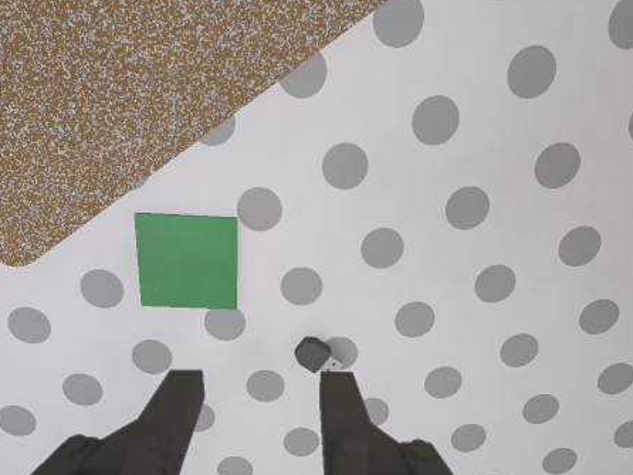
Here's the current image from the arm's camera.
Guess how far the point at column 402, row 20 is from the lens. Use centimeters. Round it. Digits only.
20
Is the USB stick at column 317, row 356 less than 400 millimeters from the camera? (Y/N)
Y.
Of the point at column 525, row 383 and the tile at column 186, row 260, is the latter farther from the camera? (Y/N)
N.
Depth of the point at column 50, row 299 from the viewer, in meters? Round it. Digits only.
0.23
